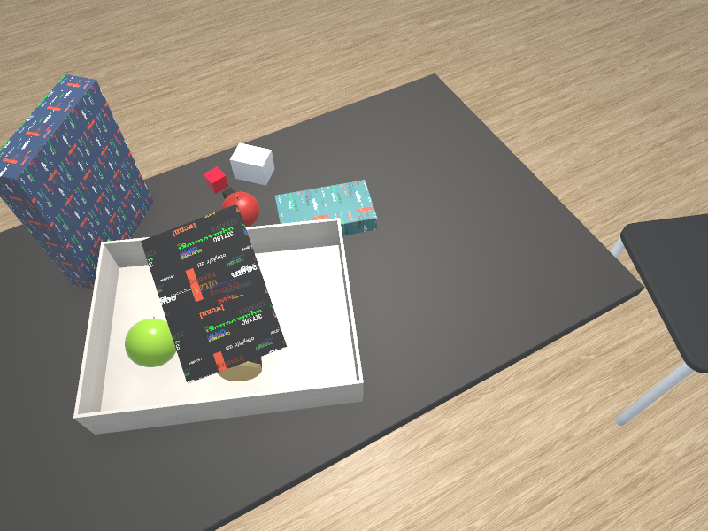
1. What distance separates the cube at [216, 180] from the camera?
1051 mm
2. camera to the box at [73, 178] distance pls
824 mm
3. is the spot at [148, 410] closer than 610 mm to the camera
No
4. Estimate the distance from the camera to the book at [213, 294].
798 mm
